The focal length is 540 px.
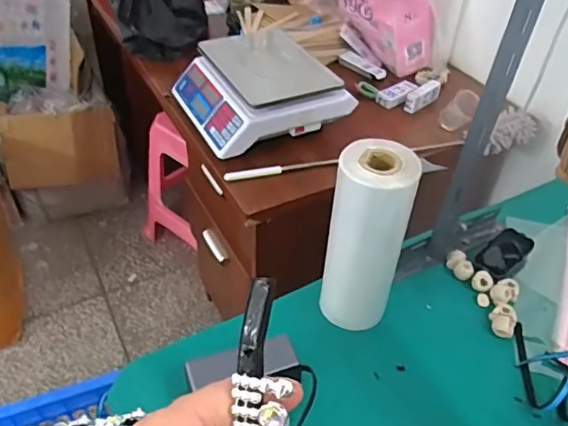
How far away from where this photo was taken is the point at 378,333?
28.86 inches

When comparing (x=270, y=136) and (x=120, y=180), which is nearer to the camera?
(x=270, y=136)

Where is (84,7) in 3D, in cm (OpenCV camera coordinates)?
(-70.0, -72.1, 189.5)

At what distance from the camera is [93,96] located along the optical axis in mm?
1738

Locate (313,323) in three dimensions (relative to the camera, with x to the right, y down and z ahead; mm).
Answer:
(41, 151, 736)

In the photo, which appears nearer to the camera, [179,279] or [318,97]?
[318,97]

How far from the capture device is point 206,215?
4.153ft

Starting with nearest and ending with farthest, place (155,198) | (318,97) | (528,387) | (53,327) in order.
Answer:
(528,387) → (318,97) → (53,327) → (155,198)

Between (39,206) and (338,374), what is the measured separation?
1498 mm

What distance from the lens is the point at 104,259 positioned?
6.150ft

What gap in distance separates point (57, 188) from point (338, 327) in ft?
4.561

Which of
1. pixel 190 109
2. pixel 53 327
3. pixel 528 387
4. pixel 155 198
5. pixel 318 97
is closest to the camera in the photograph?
pixel 528 387

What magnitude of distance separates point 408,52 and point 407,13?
0.100 meters

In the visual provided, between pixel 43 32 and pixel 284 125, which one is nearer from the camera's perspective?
pixel 284 125

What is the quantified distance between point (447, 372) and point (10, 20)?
1716mm

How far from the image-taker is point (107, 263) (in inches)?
73.50

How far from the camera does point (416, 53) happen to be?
1.247m

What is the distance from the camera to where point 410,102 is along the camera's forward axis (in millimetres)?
1161

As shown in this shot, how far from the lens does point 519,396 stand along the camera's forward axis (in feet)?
2.162

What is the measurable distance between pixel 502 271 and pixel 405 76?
0.629 meters

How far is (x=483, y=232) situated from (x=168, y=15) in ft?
3.067

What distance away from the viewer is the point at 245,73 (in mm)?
1031

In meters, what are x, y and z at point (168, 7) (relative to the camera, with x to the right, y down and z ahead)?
(-0.296, -0.525, 1.379)
